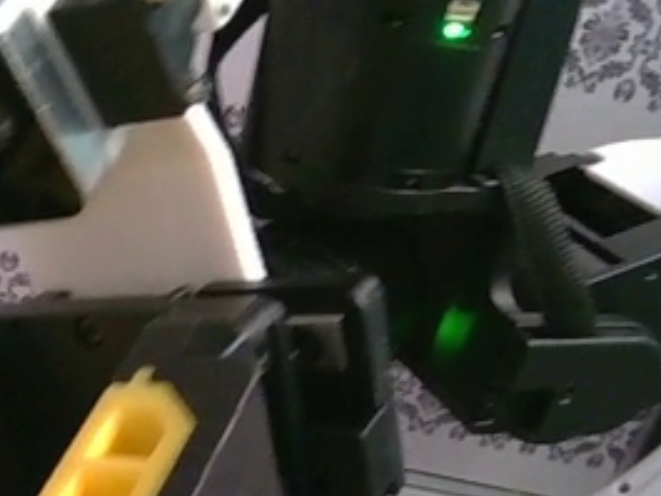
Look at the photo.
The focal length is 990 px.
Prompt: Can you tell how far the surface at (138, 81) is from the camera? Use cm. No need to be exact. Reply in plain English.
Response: The camera is separated from the surface at (138, 81) by 16 centimetres.

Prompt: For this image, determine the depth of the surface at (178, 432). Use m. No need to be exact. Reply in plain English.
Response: From where the picture was taken, the surface at (178, 432) is about 0.14 metres away.

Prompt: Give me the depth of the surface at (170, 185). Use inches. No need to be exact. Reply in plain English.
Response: In camera coordinates, the surface at (170, 185) has a depth of 7 inches.

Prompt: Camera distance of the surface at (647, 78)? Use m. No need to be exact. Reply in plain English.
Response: From where the picture was taken, the surface at (647, 78) is about 0.69 metres away.

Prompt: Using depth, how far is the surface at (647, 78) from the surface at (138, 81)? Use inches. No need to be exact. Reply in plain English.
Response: Going straight from the surface at (647, 78) to the surface at (138, 81) covers 23 inches.

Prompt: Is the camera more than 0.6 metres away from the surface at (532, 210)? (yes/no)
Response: no

